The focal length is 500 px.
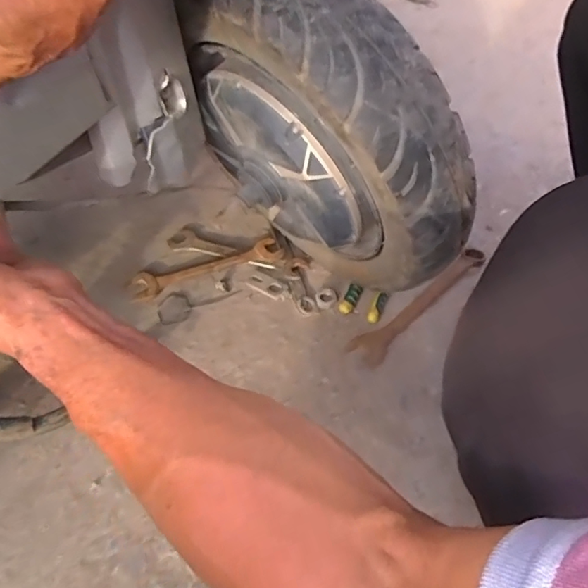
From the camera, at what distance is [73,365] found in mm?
271

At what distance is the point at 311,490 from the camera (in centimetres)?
21.9

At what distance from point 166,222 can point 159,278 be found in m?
0.129

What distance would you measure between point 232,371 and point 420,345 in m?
0.220

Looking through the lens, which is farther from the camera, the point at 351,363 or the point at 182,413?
the point at 351,363

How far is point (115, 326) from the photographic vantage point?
296 mm

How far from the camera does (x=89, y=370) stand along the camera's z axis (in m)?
0.269

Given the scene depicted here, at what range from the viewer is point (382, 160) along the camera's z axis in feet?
1.183

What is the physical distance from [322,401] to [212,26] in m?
0.378

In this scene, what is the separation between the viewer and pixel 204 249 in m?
0.664

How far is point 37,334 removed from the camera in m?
0.280

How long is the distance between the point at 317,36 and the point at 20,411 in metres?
0.471

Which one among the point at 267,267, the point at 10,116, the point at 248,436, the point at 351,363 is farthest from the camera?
the point at 267,267

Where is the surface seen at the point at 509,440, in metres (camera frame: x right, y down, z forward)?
(0.076, 0.052, 0.177)

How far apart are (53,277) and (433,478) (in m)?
0.397

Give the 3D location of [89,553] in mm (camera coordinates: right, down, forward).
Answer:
(-181, 229, 440)

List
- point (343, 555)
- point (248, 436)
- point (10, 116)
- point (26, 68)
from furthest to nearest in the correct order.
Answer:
point (10, 116)
point (26, 68)
point (248, 436)
point (343, 555)

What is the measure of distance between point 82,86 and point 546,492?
34.5 cm

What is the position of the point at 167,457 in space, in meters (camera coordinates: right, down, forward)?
(-0.060, 0.078, 0.236)

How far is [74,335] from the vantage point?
0.923 ft

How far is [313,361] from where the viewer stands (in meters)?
0.575

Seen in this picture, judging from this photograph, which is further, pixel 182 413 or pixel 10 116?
pixel 10 116

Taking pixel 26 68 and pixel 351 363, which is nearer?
pixel 26 68
